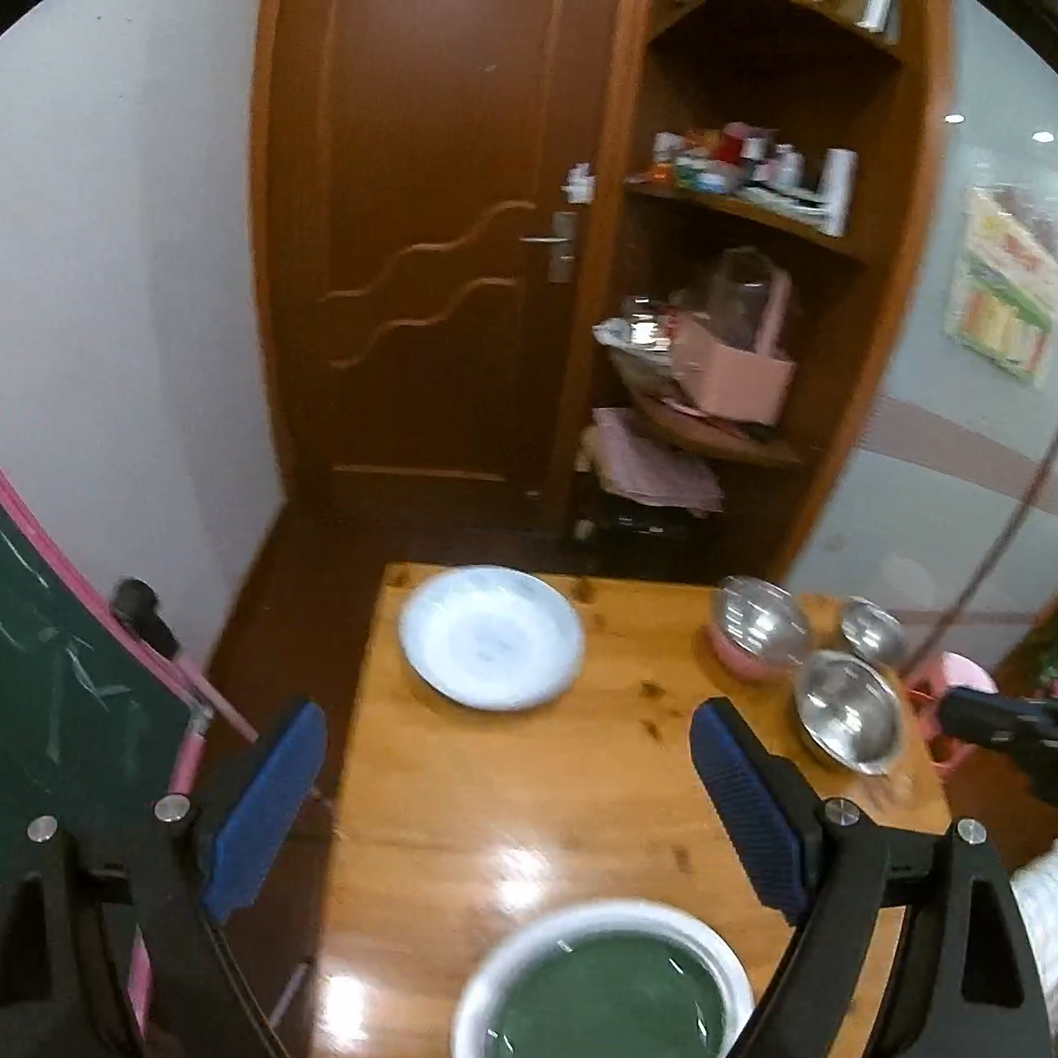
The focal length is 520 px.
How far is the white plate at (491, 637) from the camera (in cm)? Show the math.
Actual size ≈ 18.5 cm
Edges: (400, 639), (584, 639)
Size in pixels = 584 − 400 = 184 px
Depth = focal length × actual size ÷ size in pixels = 520 × 18.5 ÷ 184 = 52.3 cm
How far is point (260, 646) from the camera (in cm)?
128.2
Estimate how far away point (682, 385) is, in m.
0.99
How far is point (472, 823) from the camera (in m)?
0.40
